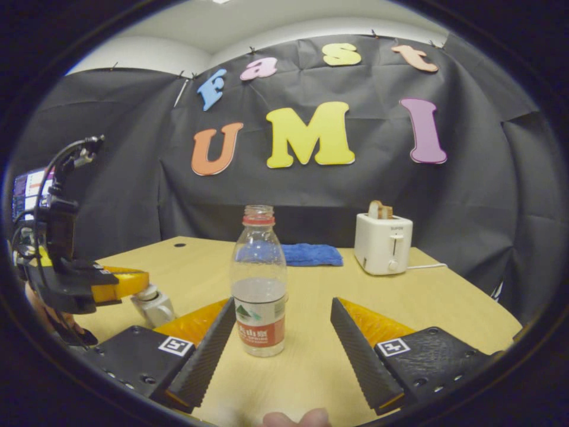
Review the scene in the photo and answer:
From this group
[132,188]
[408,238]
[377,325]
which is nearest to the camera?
[377,325]

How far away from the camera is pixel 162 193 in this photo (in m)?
1.027

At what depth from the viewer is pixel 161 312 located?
0.665ft

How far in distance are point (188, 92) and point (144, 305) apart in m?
1.673

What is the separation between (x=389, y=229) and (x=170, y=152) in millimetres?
1292

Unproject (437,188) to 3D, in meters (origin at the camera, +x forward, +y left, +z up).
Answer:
(0.521, -0.560, 0.110)

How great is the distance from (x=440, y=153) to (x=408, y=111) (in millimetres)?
229

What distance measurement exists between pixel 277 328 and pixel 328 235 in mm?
562

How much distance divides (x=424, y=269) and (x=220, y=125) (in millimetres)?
1171

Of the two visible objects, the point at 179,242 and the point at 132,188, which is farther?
the point at 132,188

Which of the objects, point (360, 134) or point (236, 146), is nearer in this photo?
point (360, 134)

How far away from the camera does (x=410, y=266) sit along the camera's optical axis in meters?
0.459

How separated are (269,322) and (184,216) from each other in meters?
0.961

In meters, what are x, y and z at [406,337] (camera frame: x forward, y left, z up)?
(0.061, -0.063, -0.072)

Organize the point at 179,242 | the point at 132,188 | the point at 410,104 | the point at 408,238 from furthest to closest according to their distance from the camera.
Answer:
the point at 132,188, the point at 179,242, the point at 410,104, the point at 408,238

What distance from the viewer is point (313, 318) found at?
0.278 m

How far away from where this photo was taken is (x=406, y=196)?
1.907ft

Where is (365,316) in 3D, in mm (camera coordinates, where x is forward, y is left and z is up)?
(102, -55, -79)

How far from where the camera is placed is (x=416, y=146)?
53.2 centimetres

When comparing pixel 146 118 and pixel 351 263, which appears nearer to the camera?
pixel 351 263

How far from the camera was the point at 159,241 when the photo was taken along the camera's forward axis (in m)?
1.040

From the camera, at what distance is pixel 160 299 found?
217 millimetres

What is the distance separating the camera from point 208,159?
0.910 metres
